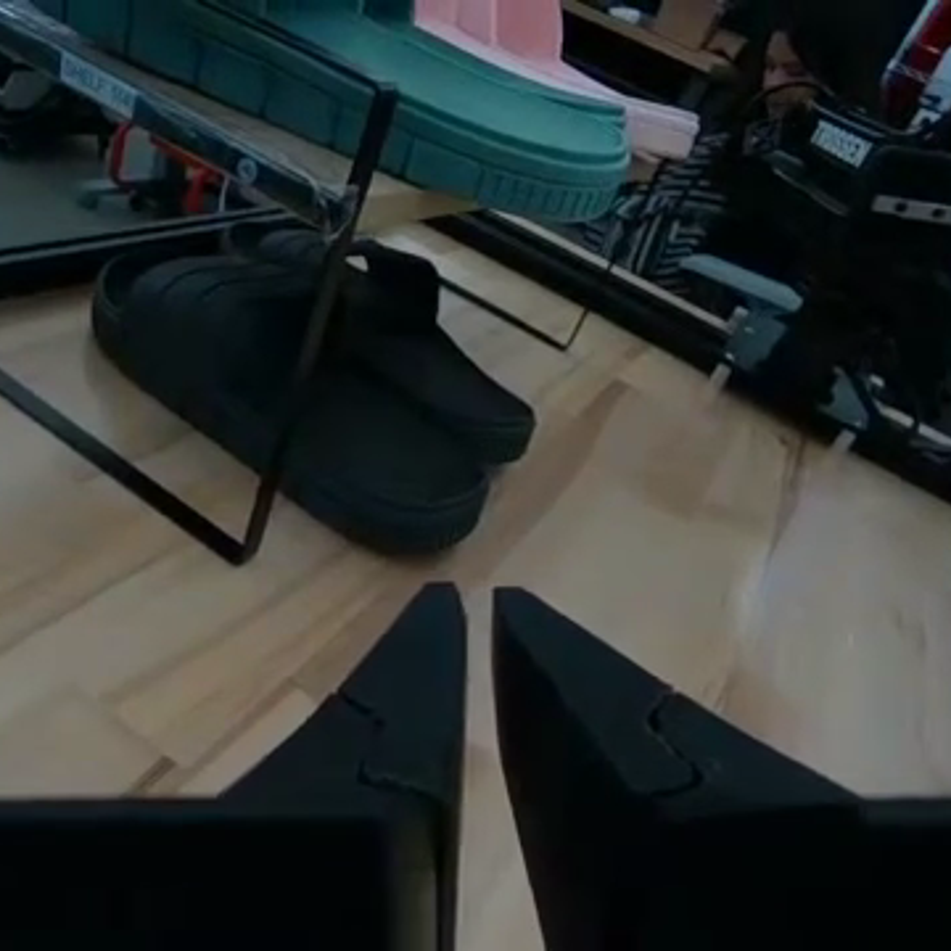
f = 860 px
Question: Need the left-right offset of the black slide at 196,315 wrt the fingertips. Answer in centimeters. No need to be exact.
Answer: It's 11 centimetres left.

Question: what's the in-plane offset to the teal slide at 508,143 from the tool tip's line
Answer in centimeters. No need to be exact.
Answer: That's 2 centimetres right and 6 centimetres up.

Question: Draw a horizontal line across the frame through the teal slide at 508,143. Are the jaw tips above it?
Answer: No.

